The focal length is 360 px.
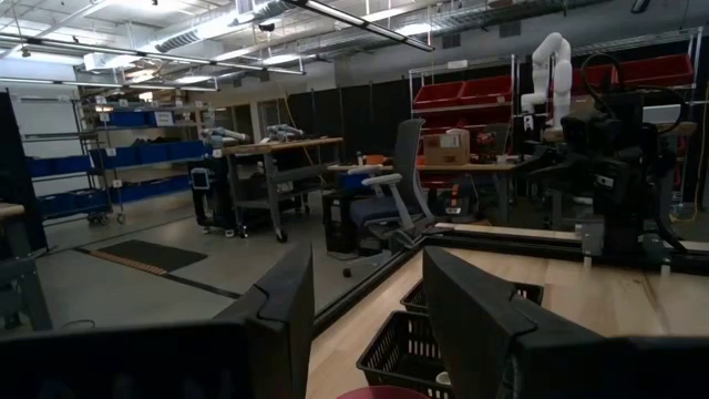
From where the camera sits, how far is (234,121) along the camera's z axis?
5.490 meters

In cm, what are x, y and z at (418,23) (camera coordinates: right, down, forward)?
(80.0, -233.2, 465.3)

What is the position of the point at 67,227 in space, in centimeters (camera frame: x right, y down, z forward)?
(-405.1, 35.0, 495.9)

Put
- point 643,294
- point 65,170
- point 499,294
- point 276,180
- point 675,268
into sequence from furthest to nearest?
point 65,170, point 276,180, point 675,268, point 643,294, point 499,294

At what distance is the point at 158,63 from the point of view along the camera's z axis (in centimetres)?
552.1

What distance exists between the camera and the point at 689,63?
289.7 cm

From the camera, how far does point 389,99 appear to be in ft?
13.420

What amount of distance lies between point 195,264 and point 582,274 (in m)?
3.184

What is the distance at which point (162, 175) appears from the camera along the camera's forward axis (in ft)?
18.089

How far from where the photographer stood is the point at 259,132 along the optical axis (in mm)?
5166

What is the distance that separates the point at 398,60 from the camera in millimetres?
5163

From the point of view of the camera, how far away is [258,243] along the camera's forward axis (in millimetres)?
3675

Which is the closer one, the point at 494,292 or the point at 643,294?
the point at 494,292

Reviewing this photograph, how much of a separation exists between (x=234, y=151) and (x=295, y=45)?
95.92 inches

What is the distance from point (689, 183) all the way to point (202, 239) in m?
4.742

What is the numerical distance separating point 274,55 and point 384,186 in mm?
3868

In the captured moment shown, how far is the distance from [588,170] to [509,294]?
0.526 m

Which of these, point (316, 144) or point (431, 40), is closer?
point (316, 144)

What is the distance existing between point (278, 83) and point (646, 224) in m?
5.639

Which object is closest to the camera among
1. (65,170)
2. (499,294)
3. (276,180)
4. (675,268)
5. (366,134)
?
(499,294)

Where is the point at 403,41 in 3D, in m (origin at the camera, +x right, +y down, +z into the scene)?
(0.653, -2.240, 4.969)

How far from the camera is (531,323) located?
0.063 metres

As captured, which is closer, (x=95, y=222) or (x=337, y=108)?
(x=337, y=108)
